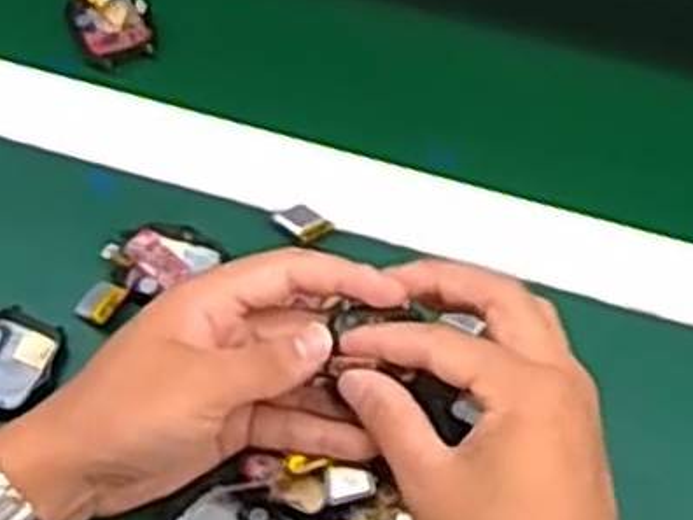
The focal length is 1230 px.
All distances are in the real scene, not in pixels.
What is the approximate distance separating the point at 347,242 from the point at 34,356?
14.7 centimetres

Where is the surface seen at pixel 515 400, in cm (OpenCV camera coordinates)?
(5.7, 4.8, 41.7)

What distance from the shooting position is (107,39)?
0.60 metres

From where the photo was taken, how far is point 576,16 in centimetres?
129.1

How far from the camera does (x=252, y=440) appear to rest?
485 mm

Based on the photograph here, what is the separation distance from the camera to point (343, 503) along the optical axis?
48.3 centimetres

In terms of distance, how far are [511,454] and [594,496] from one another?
0.101 feet

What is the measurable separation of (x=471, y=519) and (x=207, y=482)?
0.405ft

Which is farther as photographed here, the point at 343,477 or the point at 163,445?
the point at 343,477

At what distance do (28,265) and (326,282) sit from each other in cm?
16.4

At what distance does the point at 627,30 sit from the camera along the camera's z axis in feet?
4.21

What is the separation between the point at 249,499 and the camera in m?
0.49

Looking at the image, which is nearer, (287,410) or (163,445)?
(163,445)

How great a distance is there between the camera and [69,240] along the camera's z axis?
0.55 metres

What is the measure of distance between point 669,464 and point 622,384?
4.0 cm

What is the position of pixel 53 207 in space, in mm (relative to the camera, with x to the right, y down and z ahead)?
(-134, -24, 559)

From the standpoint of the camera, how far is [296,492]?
49.2cm

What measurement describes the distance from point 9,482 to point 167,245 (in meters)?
0.14

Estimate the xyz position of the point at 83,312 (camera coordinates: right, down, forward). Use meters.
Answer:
(-0.115, 0.023, 0.528)

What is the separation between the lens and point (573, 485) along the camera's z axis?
411 millimetres
